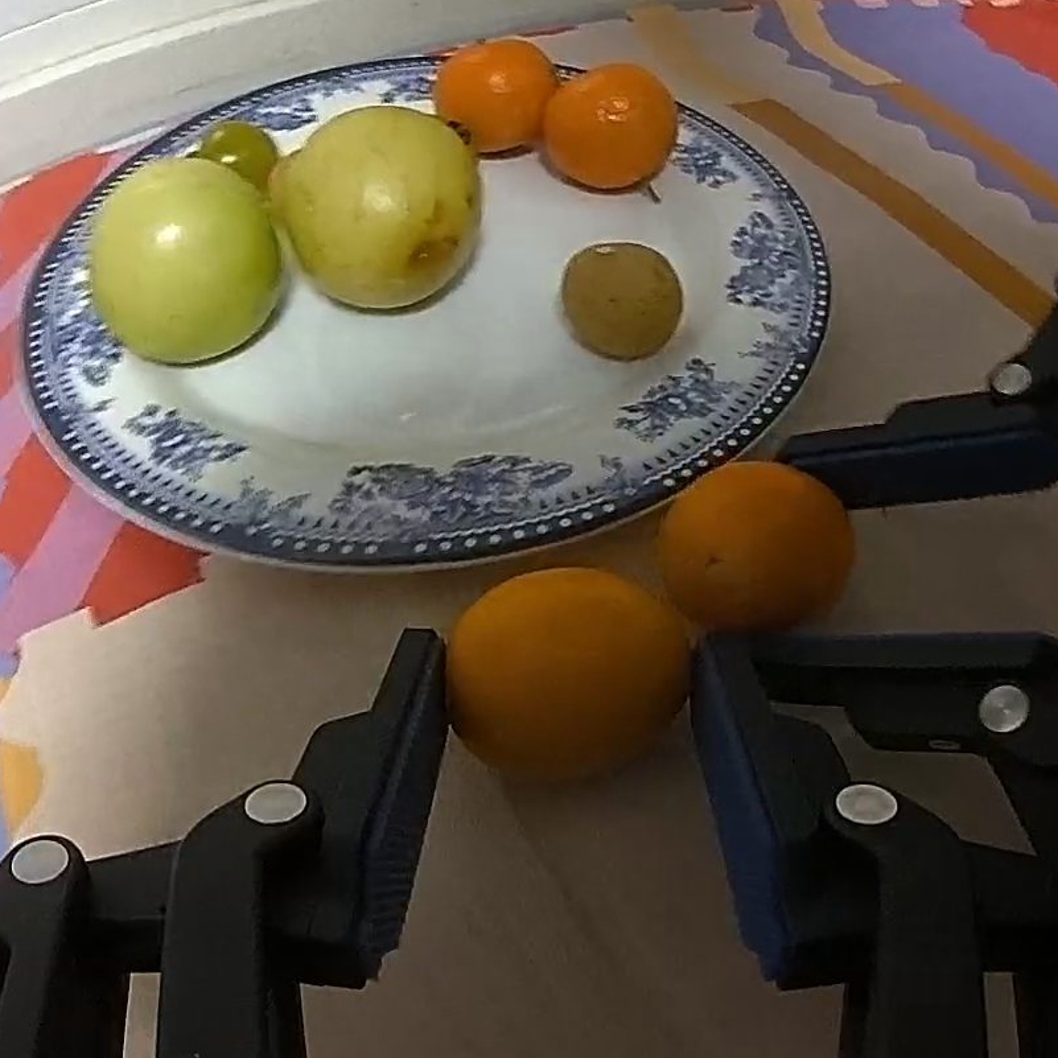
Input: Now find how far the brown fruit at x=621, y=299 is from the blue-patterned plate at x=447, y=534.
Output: 6.6 centimetres
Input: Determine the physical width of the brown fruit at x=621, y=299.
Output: 2.8 centimetres
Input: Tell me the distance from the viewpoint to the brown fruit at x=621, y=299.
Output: 17.5 centimetres
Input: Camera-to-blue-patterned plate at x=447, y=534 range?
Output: 14.3 centimetres
